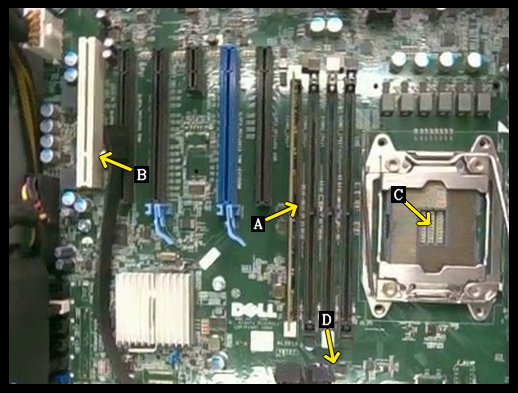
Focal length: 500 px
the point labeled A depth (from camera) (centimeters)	28.4
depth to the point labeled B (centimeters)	29.4
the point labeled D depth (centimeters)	28.1
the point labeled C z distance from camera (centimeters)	27.7
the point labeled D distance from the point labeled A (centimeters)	9.3
